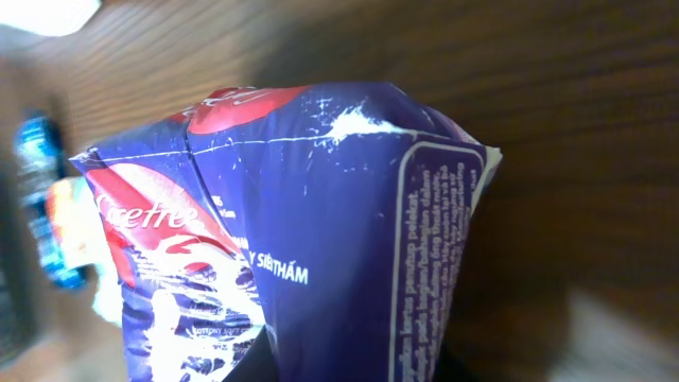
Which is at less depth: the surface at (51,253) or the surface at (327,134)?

The surface at (327,134) is nearer the lens.

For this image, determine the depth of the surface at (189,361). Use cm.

Roughly 11.1 cm from the viewpoint.

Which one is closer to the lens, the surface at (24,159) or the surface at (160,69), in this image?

The surface at (160,69) sits closer.

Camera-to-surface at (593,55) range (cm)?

Looks like 8.2 cm.

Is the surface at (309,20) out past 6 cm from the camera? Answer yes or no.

yes

